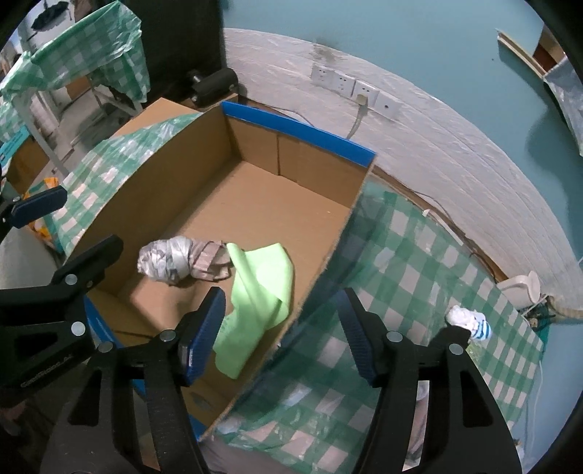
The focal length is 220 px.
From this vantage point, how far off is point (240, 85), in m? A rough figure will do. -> ~0.92 m.
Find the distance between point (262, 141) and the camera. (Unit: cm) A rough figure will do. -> ~29 cm.
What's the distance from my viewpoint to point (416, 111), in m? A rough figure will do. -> ~0.52 m.
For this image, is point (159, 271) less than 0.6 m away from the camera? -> Yes.
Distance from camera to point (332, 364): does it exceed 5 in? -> Yes.
